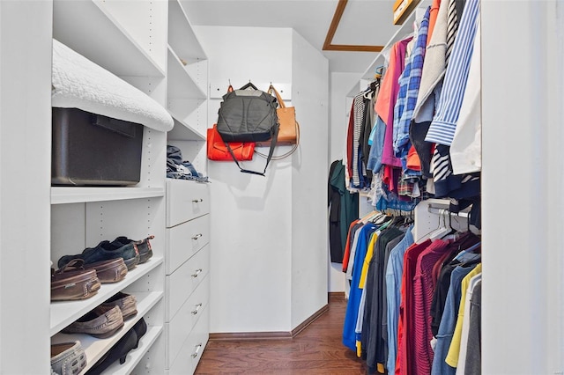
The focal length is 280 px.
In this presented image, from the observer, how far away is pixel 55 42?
58 centimetres

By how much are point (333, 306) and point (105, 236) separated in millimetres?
2027

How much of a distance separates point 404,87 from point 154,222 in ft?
3.59

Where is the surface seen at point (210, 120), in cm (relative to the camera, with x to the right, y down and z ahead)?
(-51, -48, 201)

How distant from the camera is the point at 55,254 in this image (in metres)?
1.01

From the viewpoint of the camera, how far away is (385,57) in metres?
1.47

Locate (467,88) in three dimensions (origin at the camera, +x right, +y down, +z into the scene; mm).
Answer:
(439, -234, 672)

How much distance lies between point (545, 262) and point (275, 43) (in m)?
2.11

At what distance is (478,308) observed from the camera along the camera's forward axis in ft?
2.57

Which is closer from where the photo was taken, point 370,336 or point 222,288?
point 370,336

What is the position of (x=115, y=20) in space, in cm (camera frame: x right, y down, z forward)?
(-47, -47, 80)

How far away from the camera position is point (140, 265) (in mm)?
1061

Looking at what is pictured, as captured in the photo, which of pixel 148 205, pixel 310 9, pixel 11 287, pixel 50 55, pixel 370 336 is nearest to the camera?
pixel 11 287

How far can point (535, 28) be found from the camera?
11.4 inches

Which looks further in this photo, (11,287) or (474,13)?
(474,13)

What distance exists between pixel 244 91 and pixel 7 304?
174 centimetres

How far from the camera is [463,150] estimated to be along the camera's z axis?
67 cm

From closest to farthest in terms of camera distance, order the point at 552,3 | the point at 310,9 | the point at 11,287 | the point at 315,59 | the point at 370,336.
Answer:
the point at 552,3 < the point at 11,287 < the point at 370,336 < the point at 310,9 < the point at 315,59

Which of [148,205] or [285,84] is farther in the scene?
[285,84]

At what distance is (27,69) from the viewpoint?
36cm

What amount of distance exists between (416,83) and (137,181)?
106 cm

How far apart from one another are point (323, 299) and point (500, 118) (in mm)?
2322

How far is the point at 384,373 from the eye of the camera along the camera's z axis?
5.12 feet
